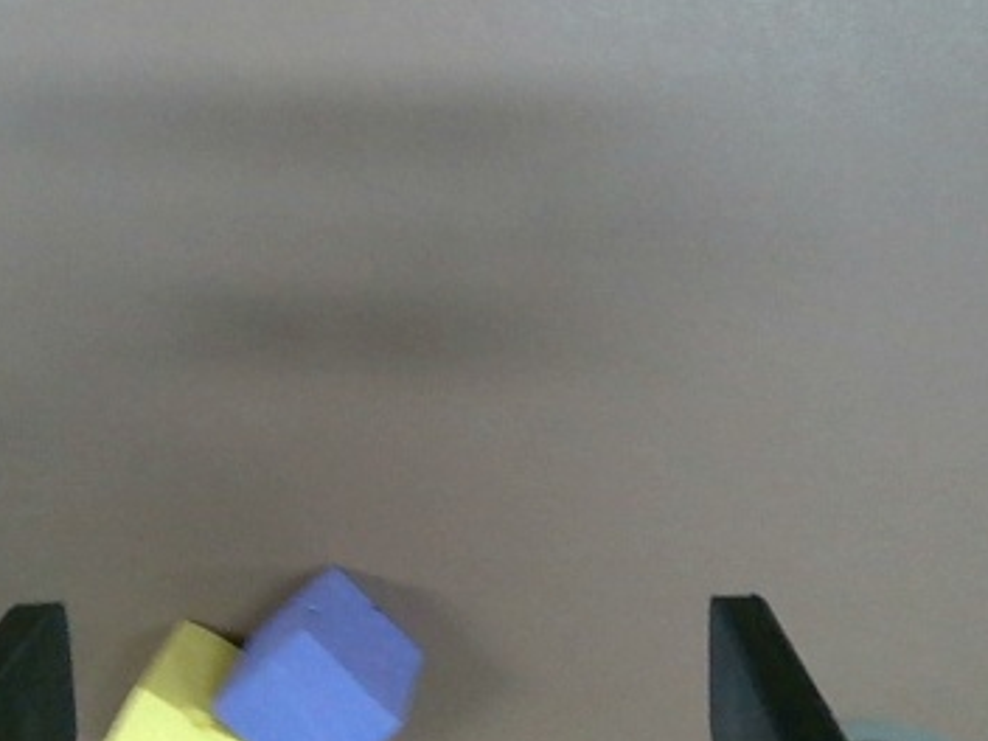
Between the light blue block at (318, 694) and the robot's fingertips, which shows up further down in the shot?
the light blue block at (318, 694)
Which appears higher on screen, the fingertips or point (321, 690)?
the fingertips
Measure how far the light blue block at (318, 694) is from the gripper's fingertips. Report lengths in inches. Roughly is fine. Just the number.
13
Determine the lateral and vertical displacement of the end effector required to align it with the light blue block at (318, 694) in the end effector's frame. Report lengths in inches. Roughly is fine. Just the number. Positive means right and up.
(-2, -7)
